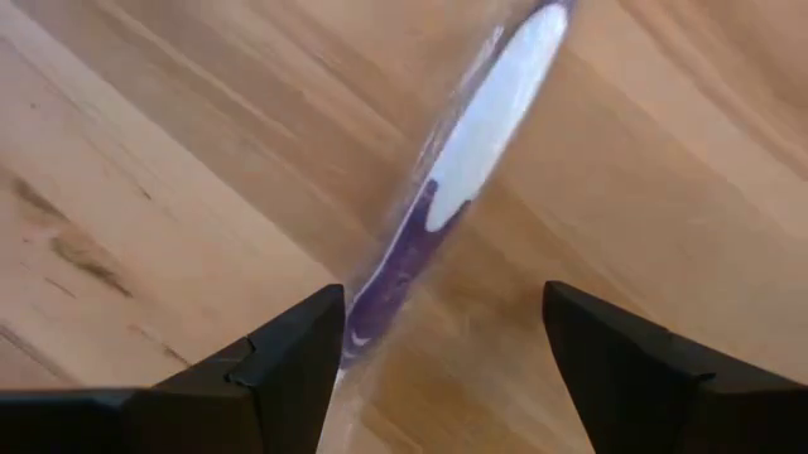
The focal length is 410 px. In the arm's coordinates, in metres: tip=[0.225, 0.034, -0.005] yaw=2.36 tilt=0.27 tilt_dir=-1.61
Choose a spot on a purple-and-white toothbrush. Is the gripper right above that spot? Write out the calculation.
Purple-and-white toothbrush: at (442, 189)
Going straight down, the gripper lands at: (454, 288)
Gap right in the picture: about -0.004 m
Gap up in the picture: about 0.028 m
Picture right, in the arm's axes = (cos(yaw), sin(yaw)) = (cos(2.36), sin(2.36)) = (-0.710, 0.704)
Picture up, in the arm's axes = (-sin(yaw), cos(yaw)) = (-0.704, -0.710)
Move = gap right * picture right + gap up * picture up = -0.004 * (-0.710, 0.704) + 0.028 * (-0.704, -0.710) = (-0.017, -0.023) m
New position = tip + move = (0.225, 0.034) + (-0.017, -0.023) = (0.208, 0.011) m
Length of the move = sqrt((-0.017)^2 + (-0.023)^2) = 0.029 m
Lined up (within 0.02 m)? 0.029 >= 0.02, so no
